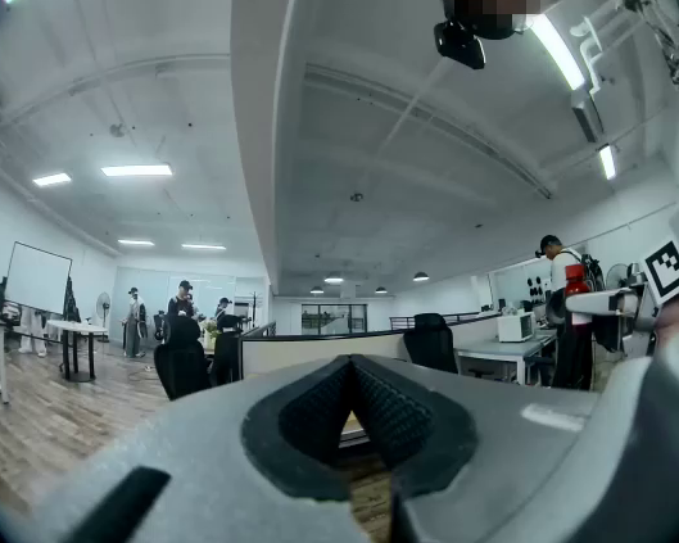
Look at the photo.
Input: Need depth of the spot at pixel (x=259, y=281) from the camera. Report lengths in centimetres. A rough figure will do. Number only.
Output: 562
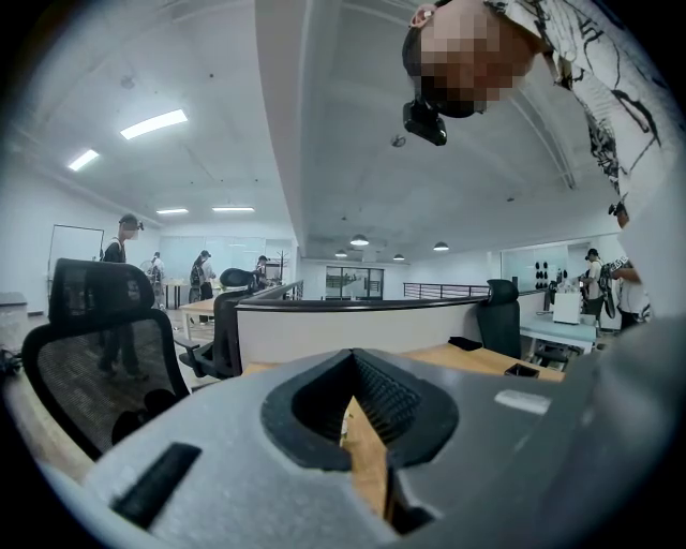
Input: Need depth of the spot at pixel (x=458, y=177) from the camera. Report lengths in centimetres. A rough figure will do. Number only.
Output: 291
